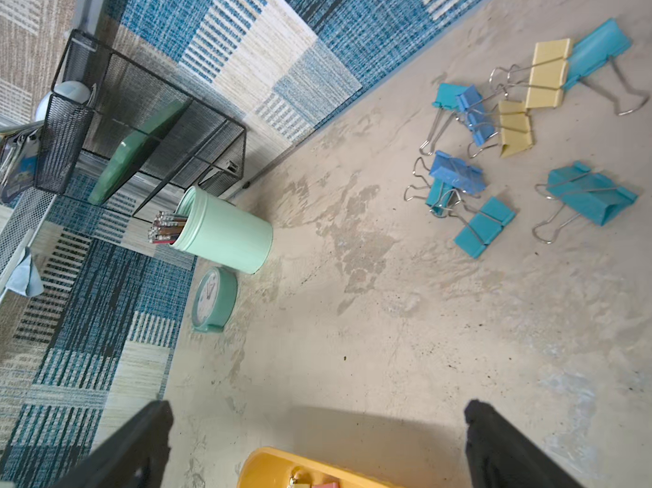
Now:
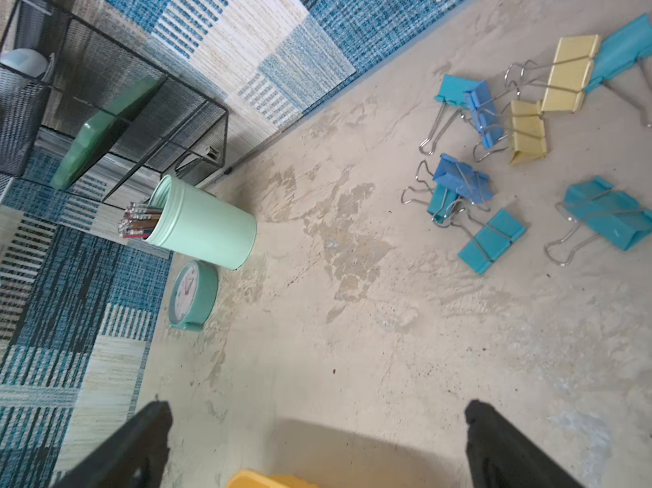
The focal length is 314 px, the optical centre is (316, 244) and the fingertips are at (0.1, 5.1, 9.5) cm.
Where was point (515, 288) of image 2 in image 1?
[507, 267]
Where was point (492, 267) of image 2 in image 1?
[486, 251]
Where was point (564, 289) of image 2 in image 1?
[551, 264]
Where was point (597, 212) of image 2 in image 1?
[573, 190]
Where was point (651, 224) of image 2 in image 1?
[623, 199]
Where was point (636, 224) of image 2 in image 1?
[609, 199]
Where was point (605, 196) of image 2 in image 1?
[583, 178]
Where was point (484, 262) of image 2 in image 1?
[479, 246]
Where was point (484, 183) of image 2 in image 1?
[477, 176]
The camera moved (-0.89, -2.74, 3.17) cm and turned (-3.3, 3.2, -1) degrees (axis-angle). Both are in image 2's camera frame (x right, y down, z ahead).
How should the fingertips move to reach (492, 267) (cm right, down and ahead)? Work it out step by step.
In image 1: (486, 251)
Lens distortion: small
Without the rotation = (486, 251) rotated by (3.3, -3.2, 1) degrees = (464, 236)
Disparity in y = 236 - 267 = -31 px
Pixels from centre = 236 - 244 = -8 px
Depth = (focal length × move down - pixels from centre × move ahead) / disparity = (314 × (-2.74) - (-8) × 3.17) / (-31) = (-860.36 - (-25.36)) / (-31) = -835 / (-31) = 26.9 cm
Right of the camera = (x - centre x) × depth / focal length = (492 - 316) × 26.9 / 314 = 15.1 cm
Down from the camera = (y - centre y) × depth / focal length = (267 - 244) × 26.9 / 314 = 2.0 cm
From the fingertips = (right, down, depth) - fingertips = (15.1, 2.0, 26.9) - (0.1, 5.1, 9.5) = (15.0, -3.1, 17.4) cm
If I closed now, would that point be between the fingertips? no
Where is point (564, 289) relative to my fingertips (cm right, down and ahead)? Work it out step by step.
In image 1: (551, 264)
Lens distortion: small
Without the rotation = (551, 264) rotated by (3.3, -3.2, 1) degrees = (524, 249)
Disparity in x = 524 - 564 = -40 px
Pixels from centre = 524 - 316 = 208 px
Depth = (focal length × move right - pixels from centre × move ahead) / disparity = (314 × (-0.89) - 208 × 3.17) / (-40) = (-279.46 - 659.36) / (-40) = -938.82 / (-40) = 23.5 cm
Right of the camera ≈ 18.7 cm
Down from the camera ≈ 3.1 cm
From the fingertips = (right, down, depth) - fingertips = (18.7, 3.1, 23.5) - (0.1, 5.1, 9.5) = (18.6, -2.0, 14.0) cm
If I closed now, would that point be between the fingertips? no
